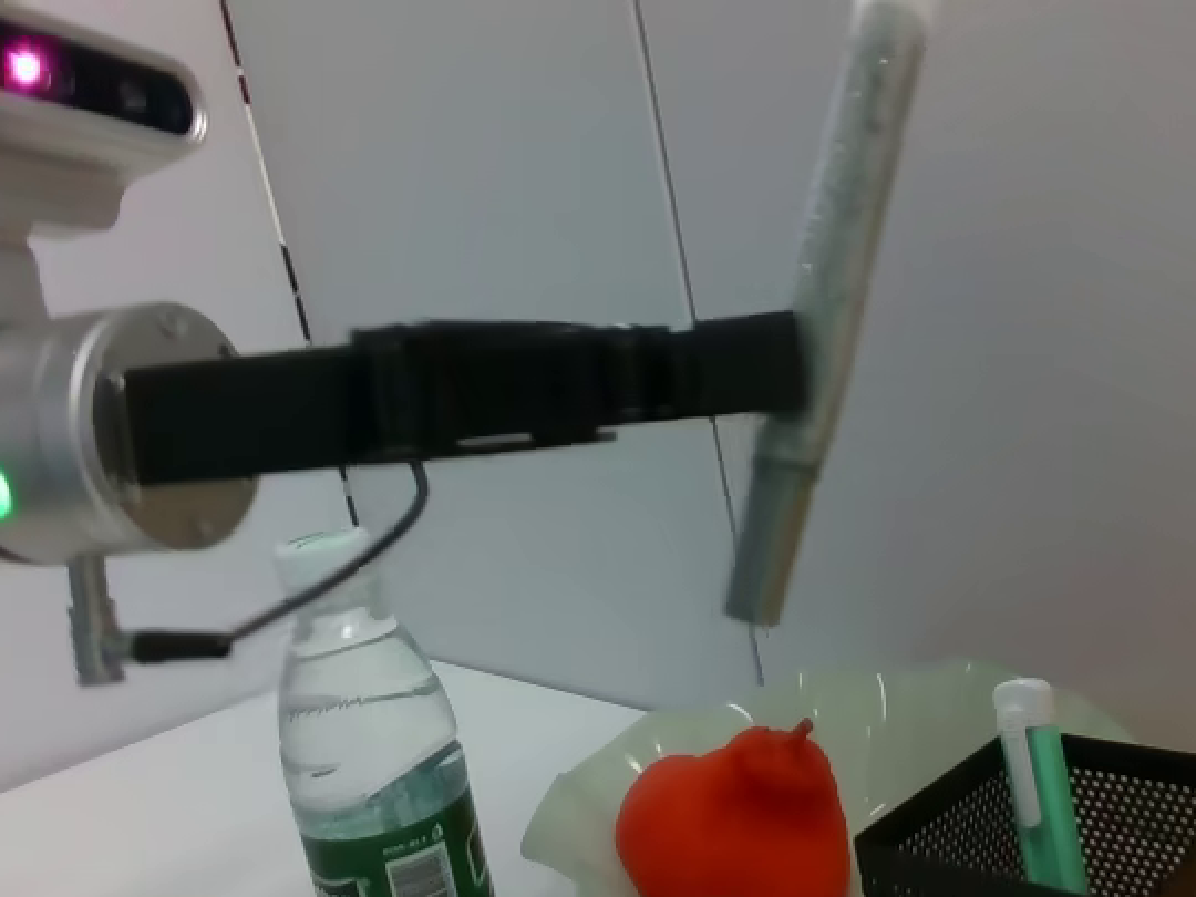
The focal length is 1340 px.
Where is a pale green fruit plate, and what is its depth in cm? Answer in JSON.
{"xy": [891, 729], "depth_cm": 56.3}
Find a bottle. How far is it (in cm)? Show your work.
Position in the image: (373, 763)
Opposite edges: (300, 833), (470, 793)
Span in pixels = √((470 - 300)² + (833 - 793)²) = 175 px
Real span ≈ 5.8 cm
Depth = focal length × real span / span in pixels = 1340 × 5.8 / 175 = 44.4 cm
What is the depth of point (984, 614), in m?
0.545
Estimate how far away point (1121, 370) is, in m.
0.468
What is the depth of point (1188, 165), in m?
0.430
